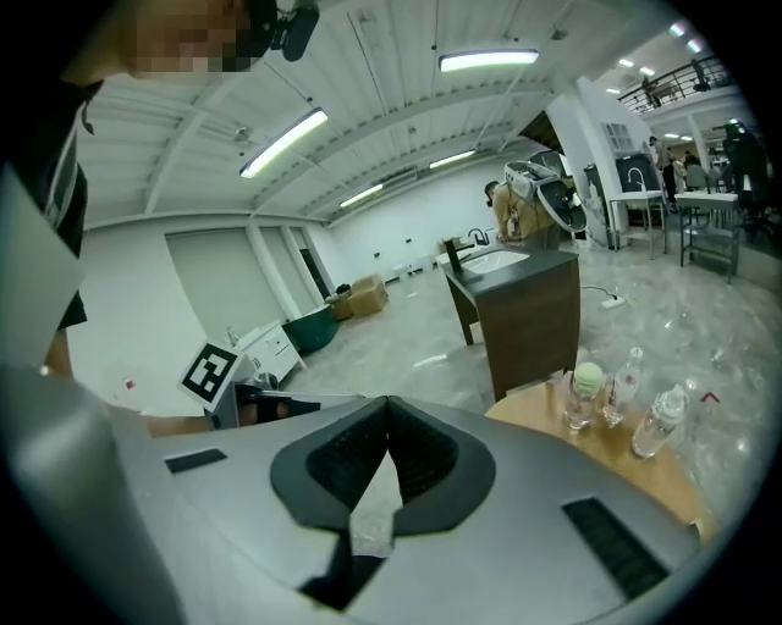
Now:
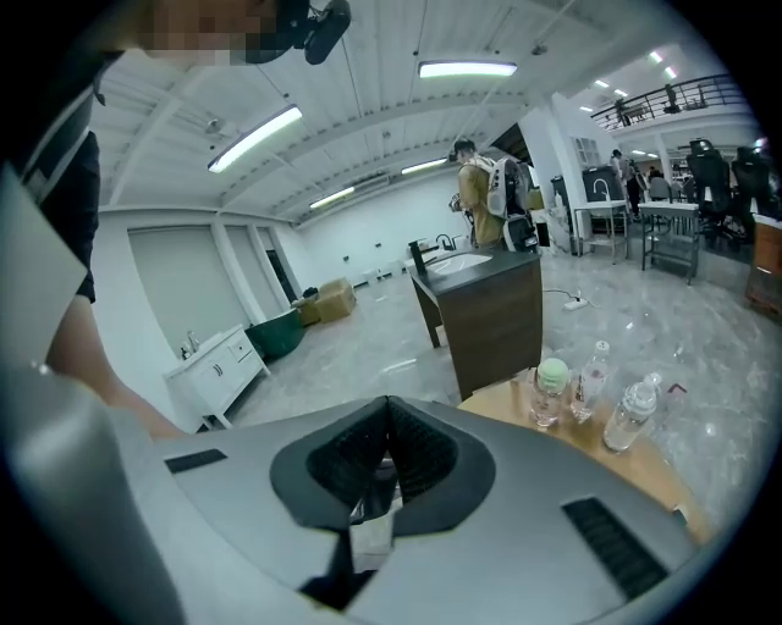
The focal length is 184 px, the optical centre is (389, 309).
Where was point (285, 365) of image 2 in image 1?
[319, 359]
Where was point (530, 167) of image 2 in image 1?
[562, 156]
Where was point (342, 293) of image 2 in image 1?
[374, 289]
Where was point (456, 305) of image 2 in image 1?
[493, 305]
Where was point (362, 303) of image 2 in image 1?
[393, 299]
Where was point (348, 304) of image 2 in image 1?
[380, 300]
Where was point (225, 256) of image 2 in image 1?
[260, 256]
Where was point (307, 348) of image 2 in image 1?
[340, 343]
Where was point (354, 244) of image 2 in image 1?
[385, 240]
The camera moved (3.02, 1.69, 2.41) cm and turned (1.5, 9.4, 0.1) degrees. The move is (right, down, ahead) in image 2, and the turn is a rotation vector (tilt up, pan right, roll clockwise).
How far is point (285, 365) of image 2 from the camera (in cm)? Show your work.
Match in image 1: (319, 359)
Lens distortion: too large to triangulate
Depth ≈ 235.8 cm
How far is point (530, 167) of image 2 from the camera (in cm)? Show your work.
Match in image 1: (562, 156)
Lens distortion: too large to triangulate
Depth ≈ 303.0 cm
